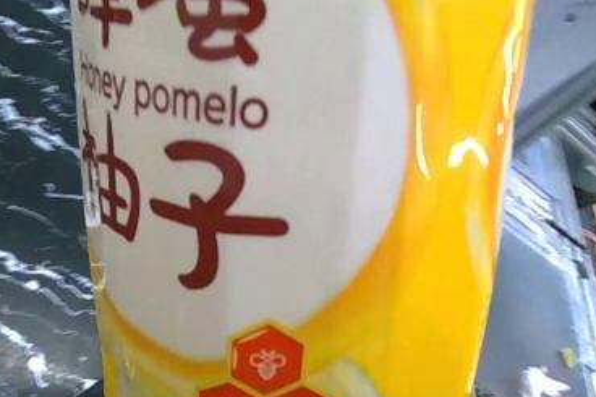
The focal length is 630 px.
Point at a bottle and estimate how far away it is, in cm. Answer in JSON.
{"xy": [298, 65], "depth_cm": 5.9}
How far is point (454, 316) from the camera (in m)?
0.076
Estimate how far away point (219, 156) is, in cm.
6.3
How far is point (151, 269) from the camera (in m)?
0.071
